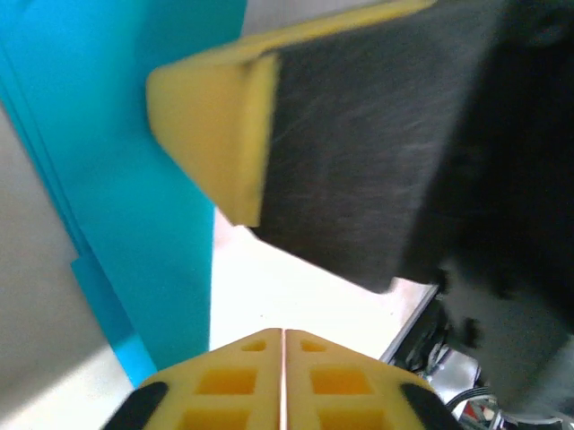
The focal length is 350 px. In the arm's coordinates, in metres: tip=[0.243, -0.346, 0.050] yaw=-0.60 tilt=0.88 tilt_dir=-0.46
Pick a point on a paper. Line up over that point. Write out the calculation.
Paper: pixel (117, 179)
Spot straight below the gripper: (202, 299)
Gap right in the picture ≈ -0.021 m
Gap up in the picture ≈ 0.044 m
Picture right, in the arm's axes = (cos(yaw), sin(yaw)) = (cos(-0.60), sin(-0.60)) = (0.825, -0.565)
Picture up, in the arm's axes = (-sin(yaw), cos(yaw)) = (0.565, 0.825)
Move = gap right · picture right + gap up · picture up = -0.021 · (0.825, -0.565) + 0.044 · (0.565, 0.825) = (0.008, 0.048) m
Goal = tip + move = (0.243, -0.346) + (0.008, 0.048) = (0.251, -0.298) m
Distance to move = √(0.008² + 0.048²) = 0.049 m
Lined up to begin with (within 0.02 m)? 0.049 ≥ 0.02, so no
